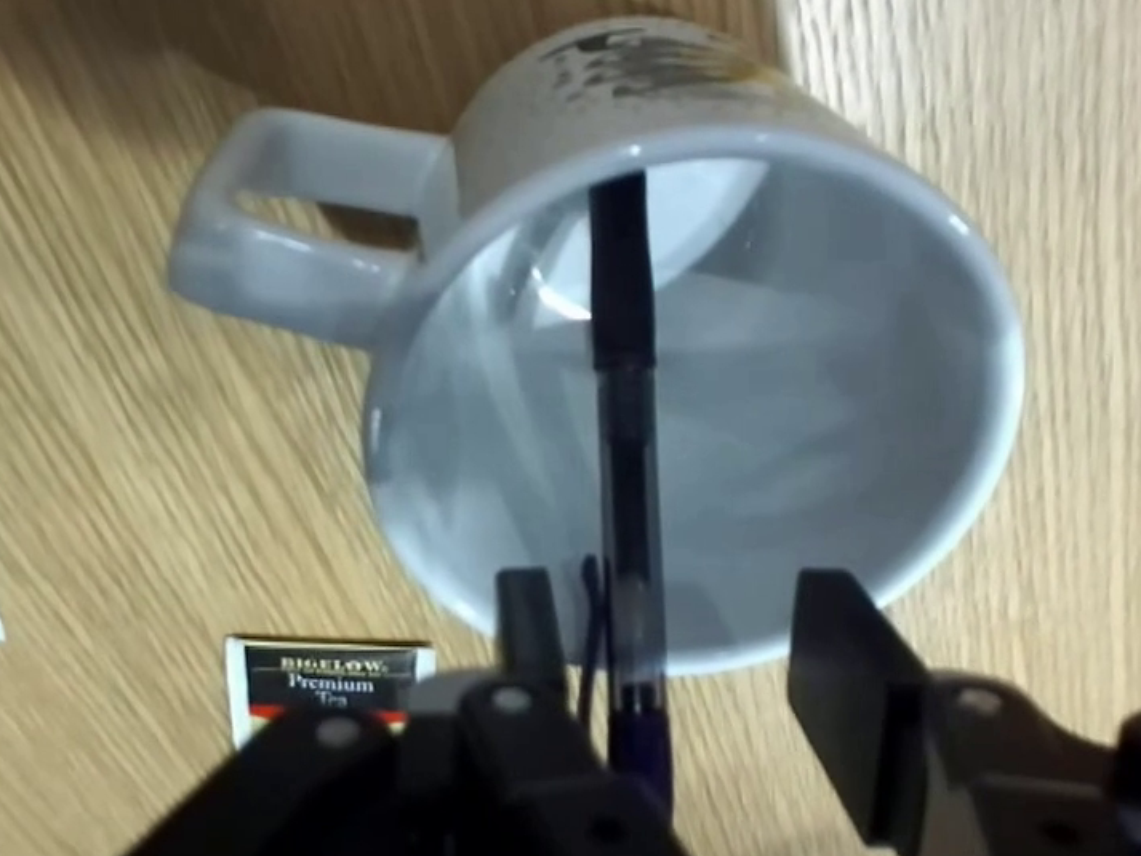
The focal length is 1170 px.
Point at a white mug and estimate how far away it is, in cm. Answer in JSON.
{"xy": [839, 320], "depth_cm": 19.1}
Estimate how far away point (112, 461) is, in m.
0.273
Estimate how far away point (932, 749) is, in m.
0.104
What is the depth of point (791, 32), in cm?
21.3
